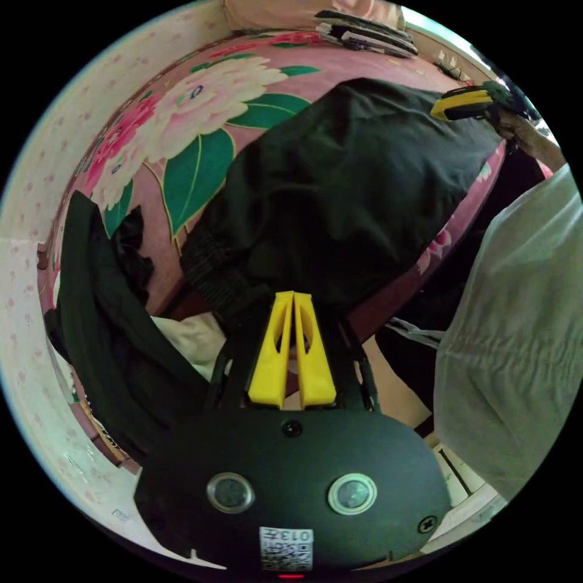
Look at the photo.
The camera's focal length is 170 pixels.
Pixel (404, 289) from pixel (181, 334), distance, in cm?
Answer: 32.6
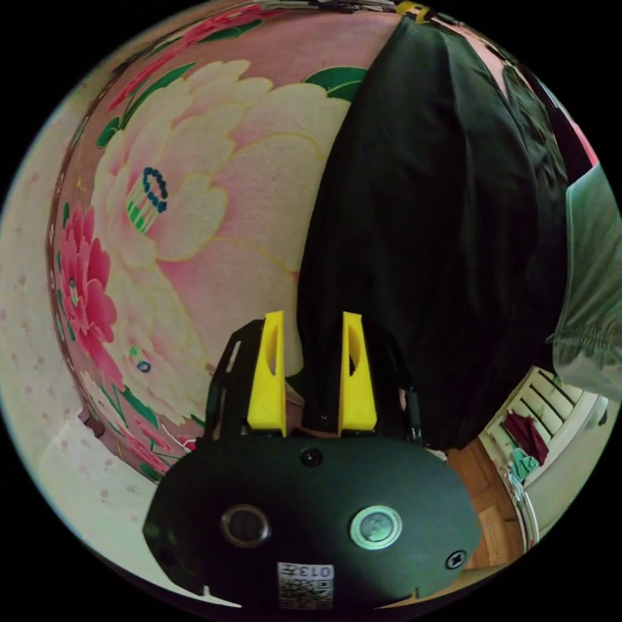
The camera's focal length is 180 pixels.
Pixel (186, 273) from pixel (191, 423), distance, in cm?
Answer: 36.9
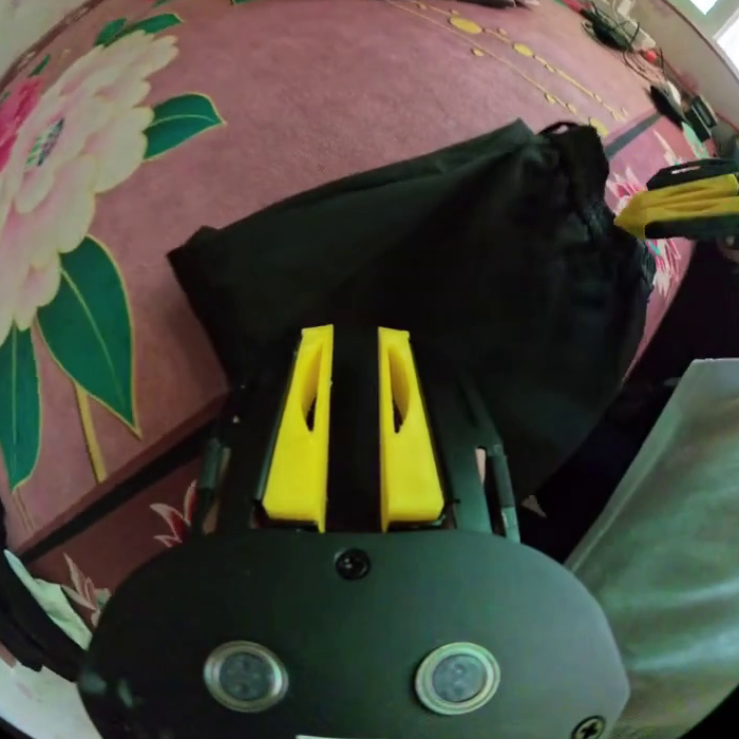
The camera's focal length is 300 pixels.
Pixel (133, 454) from pixel (119, 524), distance, in cm?
Answer: 8.9
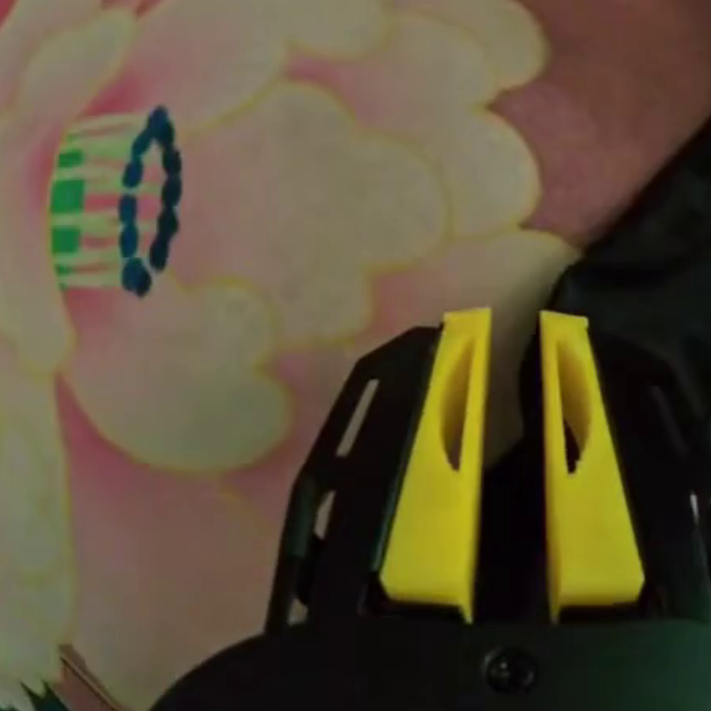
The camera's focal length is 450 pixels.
Pixel (415, 158) from pixel (348, 280), distance, in cm?
Answer: 8.0
